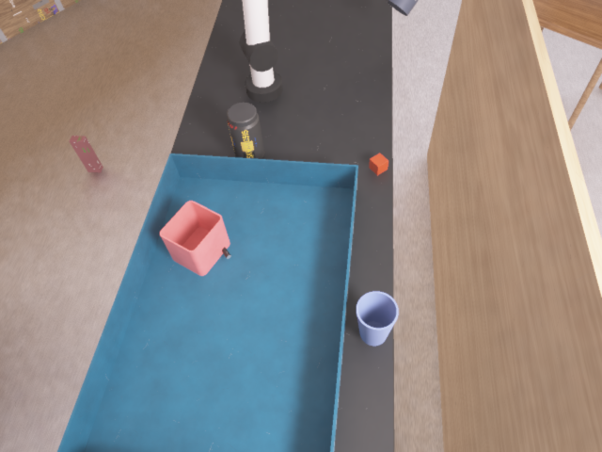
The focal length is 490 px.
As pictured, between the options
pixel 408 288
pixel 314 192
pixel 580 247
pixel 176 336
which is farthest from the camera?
pixel 408 288

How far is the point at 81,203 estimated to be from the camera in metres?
2.172

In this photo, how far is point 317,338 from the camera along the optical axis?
871 millimetres

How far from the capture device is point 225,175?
1079mm

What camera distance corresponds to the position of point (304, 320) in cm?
89.2

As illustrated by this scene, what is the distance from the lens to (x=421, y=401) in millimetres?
1616

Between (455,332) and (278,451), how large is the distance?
33.03 inches

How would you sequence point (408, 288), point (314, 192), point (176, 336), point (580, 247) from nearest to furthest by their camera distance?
point (580, 247) < point (176, 336) < point (314, 192) < point (408, 288)

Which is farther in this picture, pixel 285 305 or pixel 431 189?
pixel 431 189

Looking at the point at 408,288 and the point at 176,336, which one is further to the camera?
the point at 408,288

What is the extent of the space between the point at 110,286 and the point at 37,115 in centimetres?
117.0

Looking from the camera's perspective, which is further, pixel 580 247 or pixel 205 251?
pixel 205 251

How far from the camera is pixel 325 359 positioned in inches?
33.43

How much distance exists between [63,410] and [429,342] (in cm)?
127.4

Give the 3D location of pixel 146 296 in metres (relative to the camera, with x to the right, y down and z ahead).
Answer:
(-0.295, 0.134, 0.938)

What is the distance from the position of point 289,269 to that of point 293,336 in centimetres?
13.7

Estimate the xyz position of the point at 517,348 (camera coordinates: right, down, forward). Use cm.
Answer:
(40.6, 23.0, 92.1)

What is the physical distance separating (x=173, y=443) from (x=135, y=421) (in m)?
0.076

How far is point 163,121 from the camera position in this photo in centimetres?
244.6

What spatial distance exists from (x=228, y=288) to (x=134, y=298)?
175 millimetres

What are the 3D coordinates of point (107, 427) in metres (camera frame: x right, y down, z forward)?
(-0.316, 0.329, 0.805)

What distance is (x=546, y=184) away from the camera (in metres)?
0.828

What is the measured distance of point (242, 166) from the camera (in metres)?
1.045
